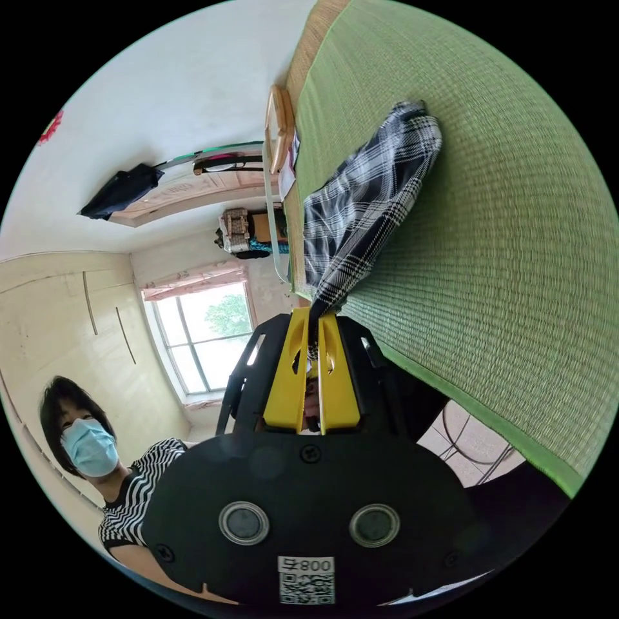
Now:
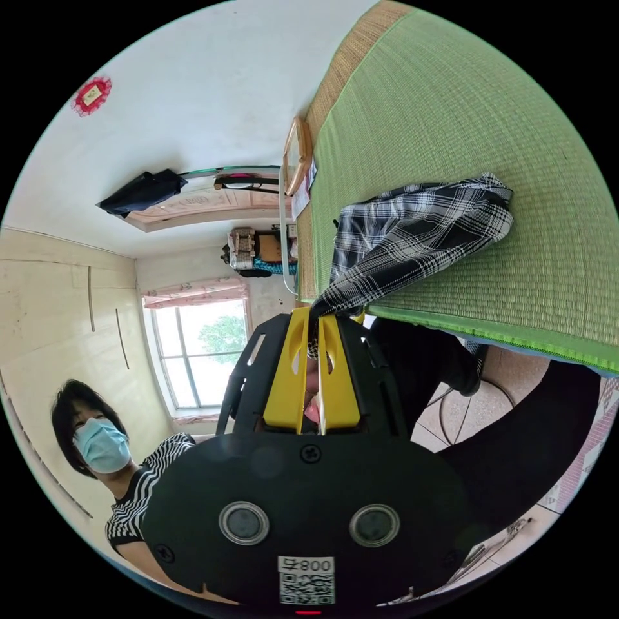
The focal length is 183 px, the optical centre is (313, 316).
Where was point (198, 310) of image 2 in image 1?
[199, 297]
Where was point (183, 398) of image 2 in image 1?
[192, 384]
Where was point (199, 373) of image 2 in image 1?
[206, 358]
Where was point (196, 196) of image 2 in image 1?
[178, 184]
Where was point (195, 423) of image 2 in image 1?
[206, 408]
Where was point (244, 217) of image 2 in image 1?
[234, 198]
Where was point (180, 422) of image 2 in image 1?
[191, 408]
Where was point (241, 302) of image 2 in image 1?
[241, 285]
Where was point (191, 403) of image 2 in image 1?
[201, 389]
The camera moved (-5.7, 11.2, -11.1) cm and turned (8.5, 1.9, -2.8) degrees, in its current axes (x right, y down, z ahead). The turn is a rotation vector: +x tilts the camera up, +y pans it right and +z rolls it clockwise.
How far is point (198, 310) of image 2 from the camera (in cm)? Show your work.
Match in image 1: (199, 297)
Lens distortion: too large to triangulate
Estimated depth: about 346.7 cm
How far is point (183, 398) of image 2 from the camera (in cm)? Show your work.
Match in image 1: (192, 384)
Lens distortion: too large to triangulate
Estimated depth: about 381.0 cm
